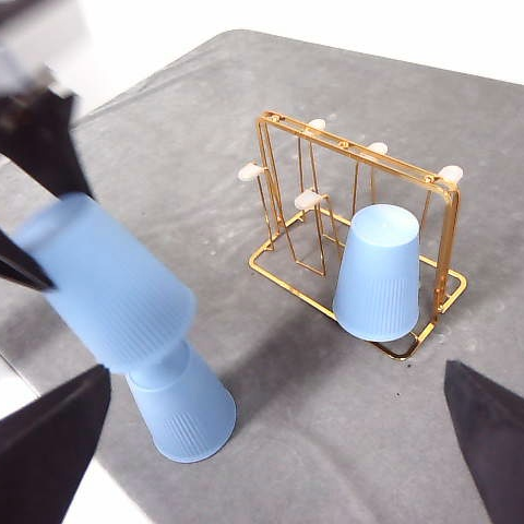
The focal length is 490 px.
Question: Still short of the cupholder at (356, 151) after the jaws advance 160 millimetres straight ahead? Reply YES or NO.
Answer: YES.

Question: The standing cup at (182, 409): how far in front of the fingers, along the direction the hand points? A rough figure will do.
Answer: 229 millimetres.

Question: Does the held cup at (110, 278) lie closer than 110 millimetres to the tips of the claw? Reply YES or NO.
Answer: NO.

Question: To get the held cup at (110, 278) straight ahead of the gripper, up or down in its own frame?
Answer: Down.

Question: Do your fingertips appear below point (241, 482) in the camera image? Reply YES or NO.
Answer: NO.

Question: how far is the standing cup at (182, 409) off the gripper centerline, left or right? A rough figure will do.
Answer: 78 millimetres left.

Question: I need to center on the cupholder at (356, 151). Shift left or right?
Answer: Right.

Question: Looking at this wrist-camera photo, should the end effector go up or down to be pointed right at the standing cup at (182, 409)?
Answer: Down.

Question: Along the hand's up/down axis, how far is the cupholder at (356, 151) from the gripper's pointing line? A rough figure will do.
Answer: 4 millimetres up.

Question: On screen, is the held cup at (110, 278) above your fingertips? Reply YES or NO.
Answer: YES.

